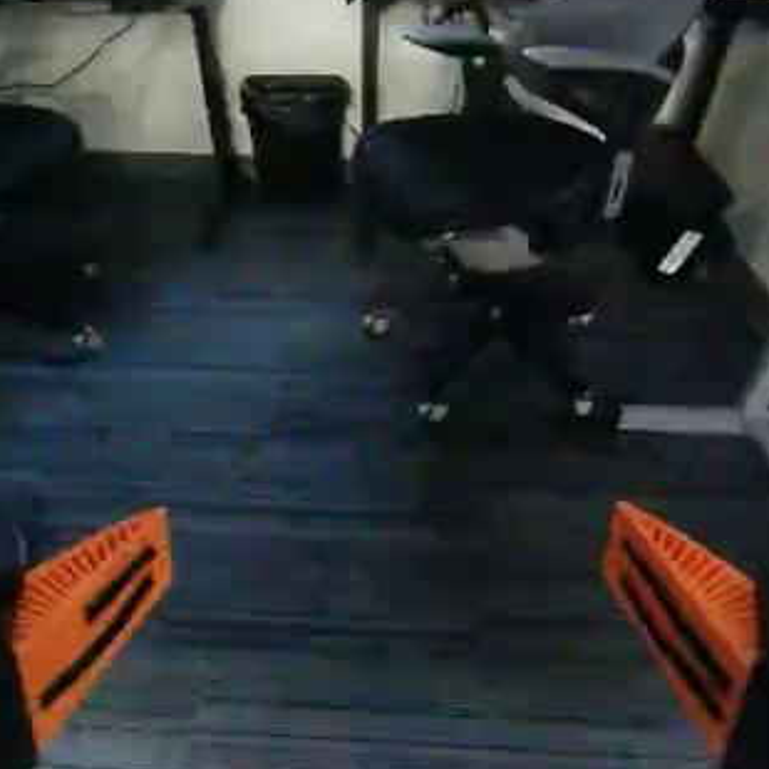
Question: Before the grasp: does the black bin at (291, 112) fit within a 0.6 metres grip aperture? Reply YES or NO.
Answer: YES

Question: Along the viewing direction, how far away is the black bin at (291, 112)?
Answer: 2.10 metres

